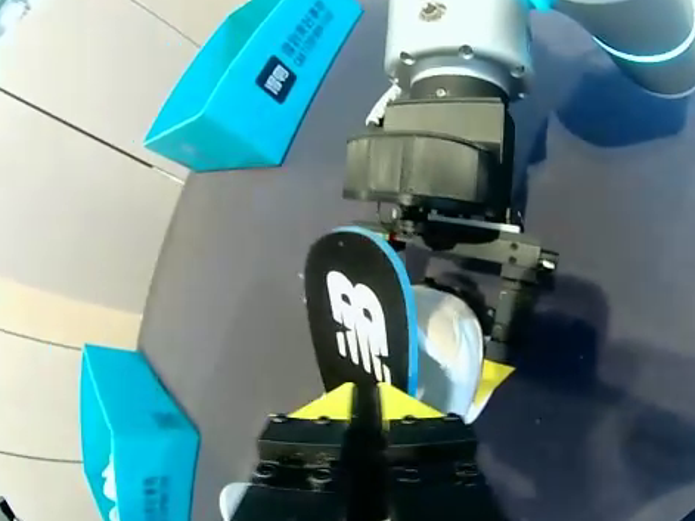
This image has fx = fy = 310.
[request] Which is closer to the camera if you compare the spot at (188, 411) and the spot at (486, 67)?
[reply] the spot at (486, 67)
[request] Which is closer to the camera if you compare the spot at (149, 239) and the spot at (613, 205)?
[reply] the spot at (613, 205)
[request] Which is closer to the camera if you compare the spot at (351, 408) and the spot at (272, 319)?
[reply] the spot at (351, 408)
